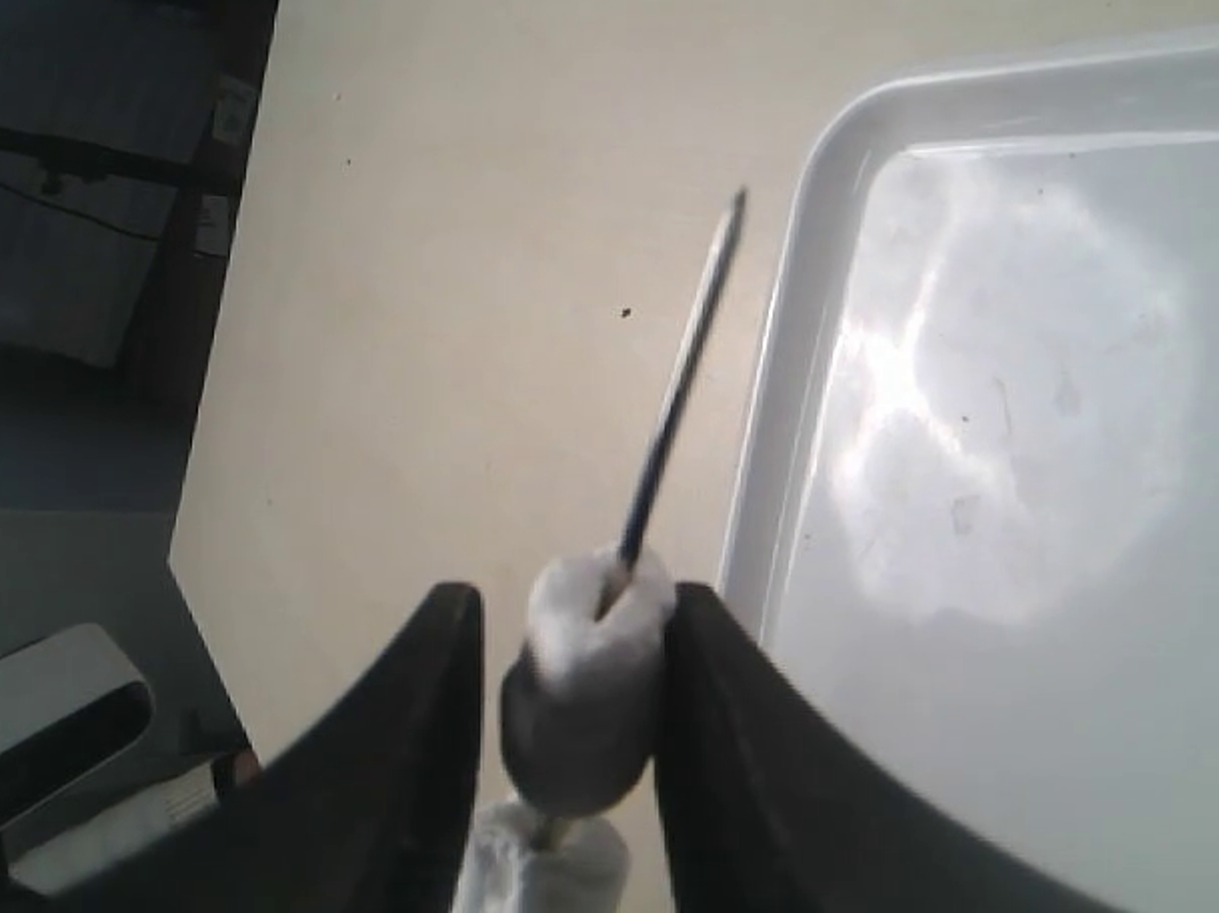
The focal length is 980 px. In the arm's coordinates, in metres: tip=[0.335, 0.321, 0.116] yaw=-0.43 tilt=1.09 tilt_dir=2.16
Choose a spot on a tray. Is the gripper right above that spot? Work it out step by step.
Tray: pixel (971, 551)
Going straight down, the gripper lands at: (1137, 617)
Gap right in the picture ≈ -0.035 m
Gap up in the picture ≈ 0.011 m
Picture right, in the arm's axes = (cos(yaw), sin(yaw)) = (cos(-0.43), sin(-0.43)) = (0.909, -0.417)
Picture up, in the arm's axes = (-sin(yaw), cos(yaw)) = (0.417, 0.909)
Move = gap right * picture right + gap up * picture up = -0.035 * (0.909, -0.417) + 0.011 * (0.417, 0.909) = (-0.027, 0.025) m
Goal = tip + move = (0.335, 0.321) + (-0.027, 0.025) = (0.308, 0.346) m
Length of the move = sqrt((-0.027)^2 + 0.025^2) = 0.037 m
Lined up (within 0.02 m)? 0.037 >= 0.02, so no
